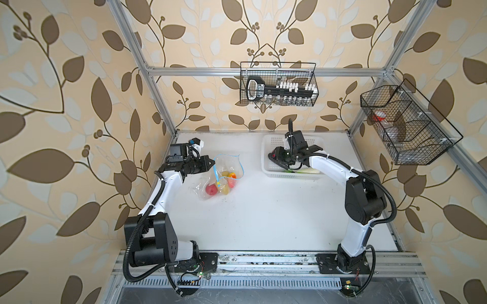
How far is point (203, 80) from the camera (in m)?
0.987
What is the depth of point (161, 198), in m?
0.488
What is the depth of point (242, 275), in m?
0.726
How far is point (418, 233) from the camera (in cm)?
76.2
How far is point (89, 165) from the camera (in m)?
0.633
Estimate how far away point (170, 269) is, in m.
0.732
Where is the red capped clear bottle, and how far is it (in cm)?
(379, 116), 82.1 cm
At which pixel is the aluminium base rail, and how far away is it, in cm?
(231, 269), 73.9 cm
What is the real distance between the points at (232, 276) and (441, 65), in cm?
110.2
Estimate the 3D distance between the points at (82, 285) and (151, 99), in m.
0.839
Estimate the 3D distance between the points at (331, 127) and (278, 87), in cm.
58.3
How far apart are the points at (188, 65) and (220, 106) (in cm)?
27.5
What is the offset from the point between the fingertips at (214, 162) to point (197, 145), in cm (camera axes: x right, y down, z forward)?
-5.3, -7.7, -7.8
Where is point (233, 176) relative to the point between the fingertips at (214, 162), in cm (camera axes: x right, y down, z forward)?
8.1, 7.7, 8.3
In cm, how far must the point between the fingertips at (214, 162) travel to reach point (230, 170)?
15.4
